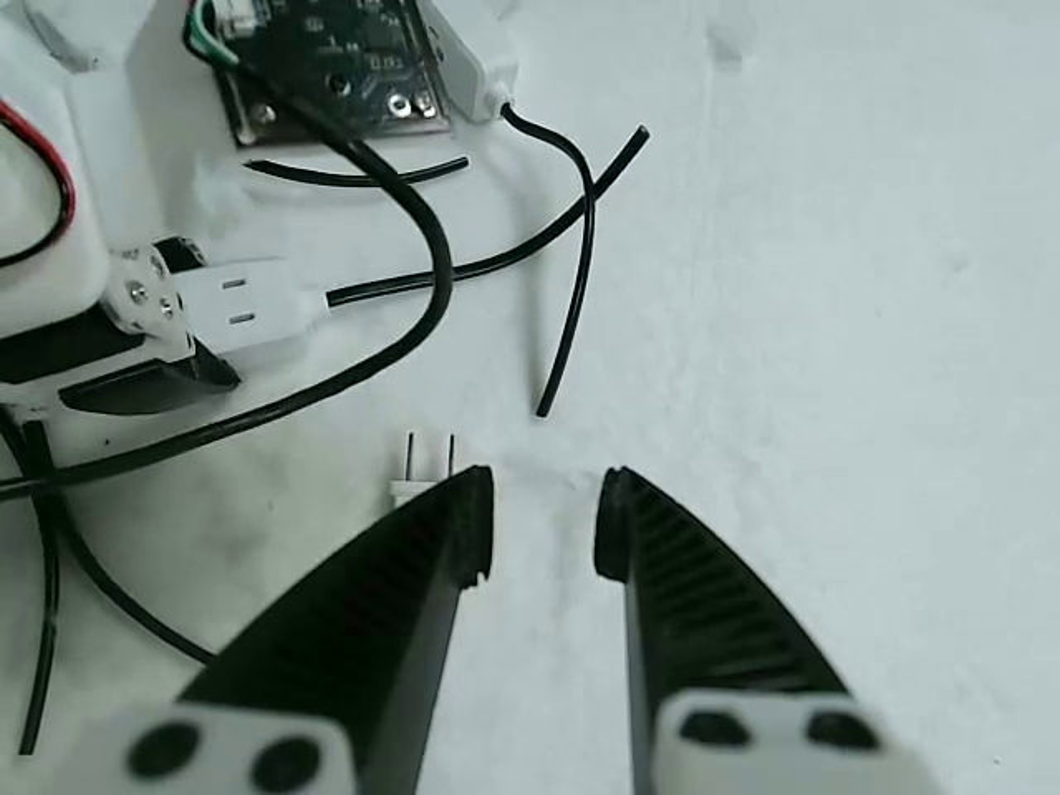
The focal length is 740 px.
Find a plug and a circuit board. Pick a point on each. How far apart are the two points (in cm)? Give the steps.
Plug: pixel (472, 45), depth: about 26.7 cm
Circuit board: pixel (355, 57), depth: about 28.0 cm
Gap in the image plane: about 4.5 cm
Depth gap = 28.0 - 26.7 = 1.3 cm
Total distance = sqrt(gap in the image plane^2 + depth gap^2) = sqrt(4.5^2 + 1.3^2) = 4.7 cm
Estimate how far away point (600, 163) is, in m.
0.292
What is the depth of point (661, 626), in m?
0.096
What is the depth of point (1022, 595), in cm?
25.3
